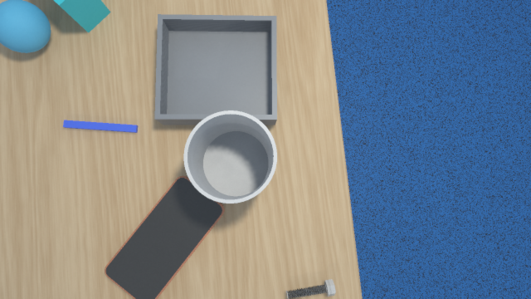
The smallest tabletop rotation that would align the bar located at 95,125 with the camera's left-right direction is 4 degrees.
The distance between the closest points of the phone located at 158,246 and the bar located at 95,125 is 7.2 cm.
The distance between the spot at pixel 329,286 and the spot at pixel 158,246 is 19.7 cm.
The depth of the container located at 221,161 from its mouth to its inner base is 10.0 cm.
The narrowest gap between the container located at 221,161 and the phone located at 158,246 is 0.6 cm.
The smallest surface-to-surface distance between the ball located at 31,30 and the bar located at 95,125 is 8.3 cm.
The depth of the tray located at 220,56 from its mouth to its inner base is 3.1 cm.
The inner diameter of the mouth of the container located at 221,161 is 7.7 cm.
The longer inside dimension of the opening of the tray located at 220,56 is 12.2 cm.
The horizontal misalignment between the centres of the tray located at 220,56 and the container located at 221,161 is 10.8 cm.
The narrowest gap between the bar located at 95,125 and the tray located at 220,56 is 2.9 cm.
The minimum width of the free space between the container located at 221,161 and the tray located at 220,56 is 0.5 cm.
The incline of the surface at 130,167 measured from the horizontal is 0 degrees.
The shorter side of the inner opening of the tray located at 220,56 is 10.8 cm.
